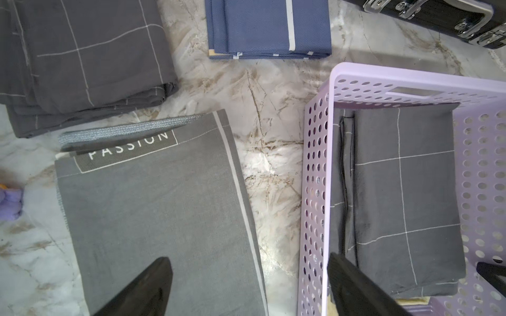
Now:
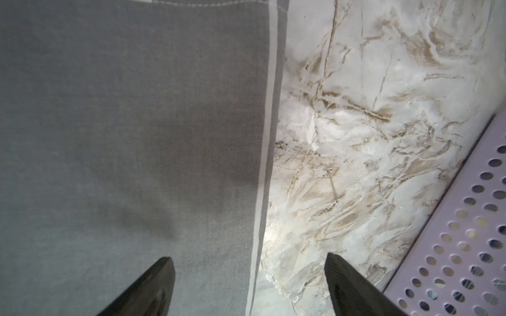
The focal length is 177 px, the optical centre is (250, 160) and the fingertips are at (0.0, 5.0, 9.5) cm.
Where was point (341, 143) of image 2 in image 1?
[289, 164]
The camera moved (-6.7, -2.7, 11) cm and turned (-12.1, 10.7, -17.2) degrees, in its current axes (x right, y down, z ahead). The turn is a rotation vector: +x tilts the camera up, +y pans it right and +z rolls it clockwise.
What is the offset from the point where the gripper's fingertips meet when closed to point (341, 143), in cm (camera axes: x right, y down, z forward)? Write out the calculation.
In image 1: (289, 164)
Lens distortion: small
Corrected for the turn = (289, 164) rotated by (12.1, -10.7, 17.2) degrees = (259, 133)
Disparity in x = 259 − 341 = -82 px
Pixels from centre = 259 − 250 = 9 px
Depth = (focal length × move right − pixels from centre × move ahead) / disparity = (177 × (-6.7) − 9 × 11) / (-82) = (-1185.9 − 99) / (-82) = -1284.9 / (-82) = 15.7 cm
Right of the camera = (x − centre x) × depth / focal length = (341 − 250) × 15.7 / 177 = 8.1 cm
Down from the camera = (y − centre y) × depth / focal length = (143 − 160) × 15.7 / 177 = -1.5 cm
From the fingertips = (right, down, depth) − fingertips = (8.1, -1.5, 15.7) − (0.0, 5.0, 9.5) = (8.1, -6.5, 6.2) cm
Would closing now pinch that exact spot? no
